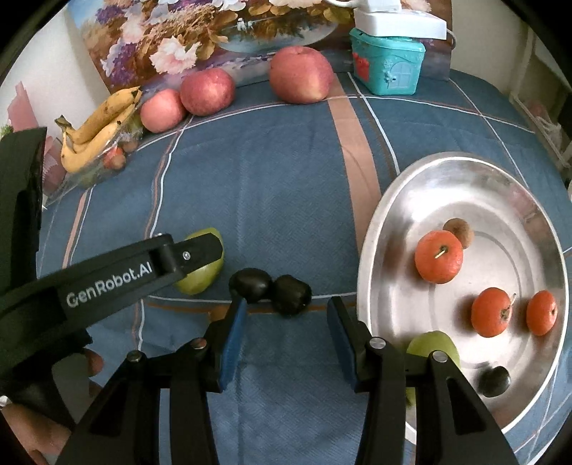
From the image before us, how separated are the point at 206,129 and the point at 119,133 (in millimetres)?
143

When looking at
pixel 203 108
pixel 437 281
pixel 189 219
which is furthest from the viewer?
pixel 203 108

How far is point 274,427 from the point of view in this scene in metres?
0.117

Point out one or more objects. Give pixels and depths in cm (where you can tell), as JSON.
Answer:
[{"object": "silver tray", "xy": [500, 200]}, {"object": "mango", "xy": [202, 279], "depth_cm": 14.7}]

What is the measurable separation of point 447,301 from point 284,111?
248mm

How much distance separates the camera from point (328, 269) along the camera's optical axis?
152 mm

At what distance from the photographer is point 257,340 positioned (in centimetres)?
14.4

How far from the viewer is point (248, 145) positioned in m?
0.207

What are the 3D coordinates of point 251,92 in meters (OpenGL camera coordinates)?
(-0.049, 0.218, -0.256)

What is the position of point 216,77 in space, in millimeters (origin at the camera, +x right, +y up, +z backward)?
(-89, 215, -210)

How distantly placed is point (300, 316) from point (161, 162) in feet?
0.797

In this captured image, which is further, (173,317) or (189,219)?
(189,219)

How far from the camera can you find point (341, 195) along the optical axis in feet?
0.547

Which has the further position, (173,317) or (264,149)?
(264,149)

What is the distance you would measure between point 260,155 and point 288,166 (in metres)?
0.034

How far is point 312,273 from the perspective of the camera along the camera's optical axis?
153mm

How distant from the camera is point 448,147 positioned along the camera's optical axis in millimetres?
165

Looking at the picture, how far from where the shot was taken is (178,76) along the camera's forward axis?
0.789 feet
